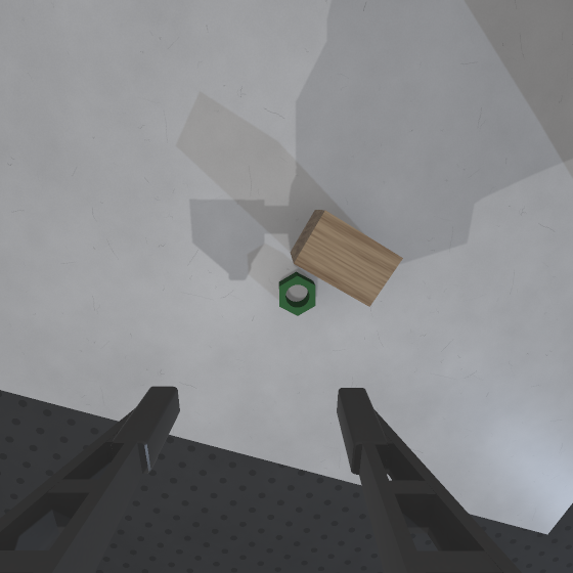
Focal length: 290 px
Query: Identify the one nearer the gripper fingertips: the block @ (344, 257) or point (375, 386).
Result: The block @ (344, 257).
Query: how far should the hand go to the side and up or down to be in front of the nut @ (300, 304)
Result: Right by 2.2 centimetres, then up by 0.2 centimetres.
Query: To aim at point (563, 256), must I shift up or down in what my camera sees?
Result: Up.
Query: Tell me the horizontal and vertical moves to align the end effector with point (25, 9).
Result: Left by 13.8 centimetres, then up by 17.9 centimetres.
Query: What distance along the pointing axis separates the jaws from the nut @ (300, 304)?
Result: 10.3 centimetres.
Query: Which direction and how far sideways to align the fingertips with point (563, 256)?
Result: Right by 21.8 centimetres.
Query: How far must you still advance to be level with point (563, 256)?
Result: 11.7 centimetres.
